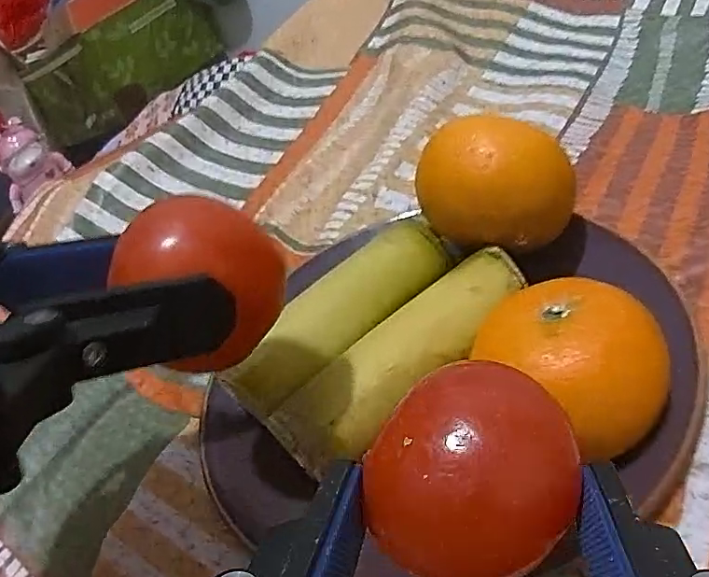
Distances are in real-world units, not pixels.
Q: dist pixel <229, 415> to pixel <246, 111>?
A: Approximately 28.3 centimeters.
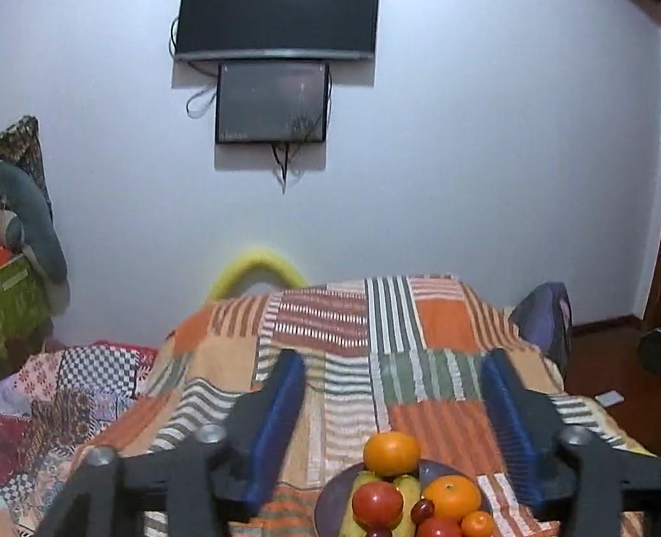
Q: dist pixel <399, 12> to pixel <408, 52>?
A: Approximately 17.1 centimeters.
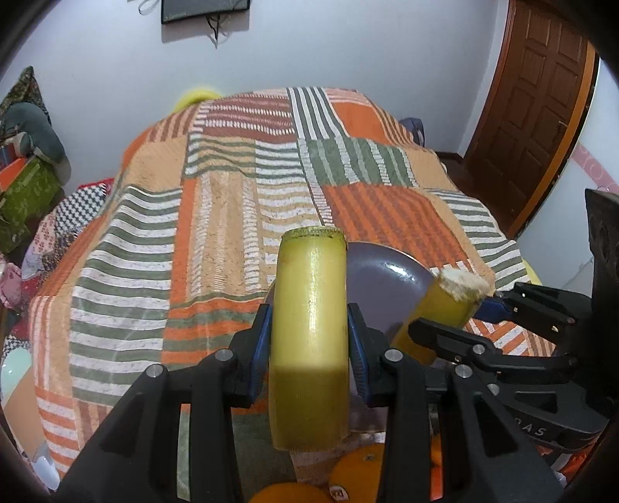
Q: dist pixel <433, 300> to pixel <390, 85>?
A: Approximately 154.1 centimeters.
